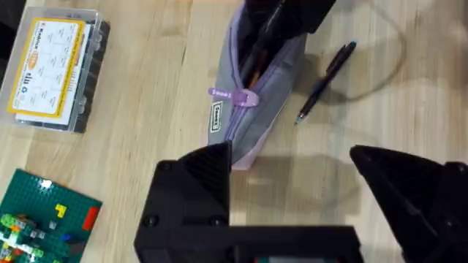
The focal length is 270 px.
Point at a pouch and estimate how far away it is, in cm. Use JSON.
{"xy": [246, 109], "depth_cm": 29.6}
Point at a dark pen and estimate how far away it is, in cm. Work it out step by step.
Pixel: (346, 50)
Edge pixels: (296, 120), (352, 41)
Span in the image = √((352 − 296)² + (120 − 41)²) = 97 px
Physical span ≈ 13.9 cm
Depth = focal length × physical span / span in the image = 270 × 13.9 / 97 = 38.7 cm
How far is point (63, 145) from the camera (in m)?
0.425
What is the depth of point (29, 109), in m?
0.401
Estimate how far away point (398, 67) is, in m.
0.375
